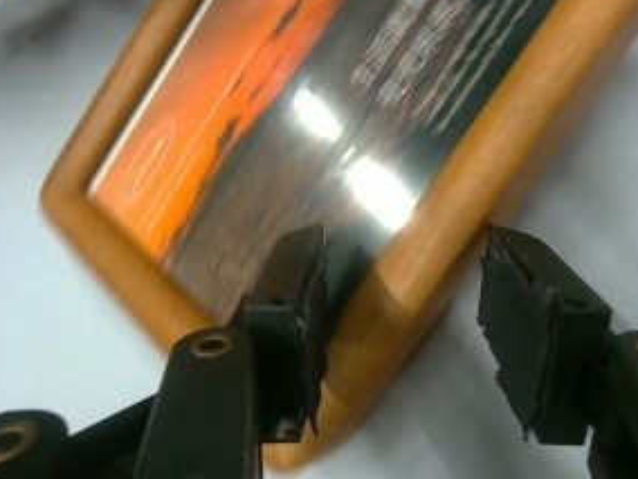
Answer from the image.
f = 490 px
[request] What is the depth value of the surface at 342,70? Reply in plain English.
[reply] The estimated depth of the surface at 342,70 from the camera is 13.1 centimetres.
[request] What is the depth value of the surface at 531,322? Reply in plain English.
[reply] The estimated depth of the surface at 531,322 from the camera is 7.2 centimetres.
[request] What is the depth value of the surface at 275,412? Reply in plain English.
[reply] The estimated depth of the surface at 275,412 from the camera is 7.7 centimetres.
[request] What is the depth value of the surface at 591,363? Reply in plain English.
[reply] The estimated depth of the surface at 591,363 from the camera is 6.6 centimetres.
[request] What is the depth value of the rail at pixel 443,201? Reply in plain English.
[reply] The estimated depth of the rail at pixel 443,201 from the camera is 10.2 centimetres.
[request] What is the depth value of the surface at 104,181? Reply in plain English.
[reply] The estimated depth of the surface at 104,181 from the camera is 16.5 centimetres.
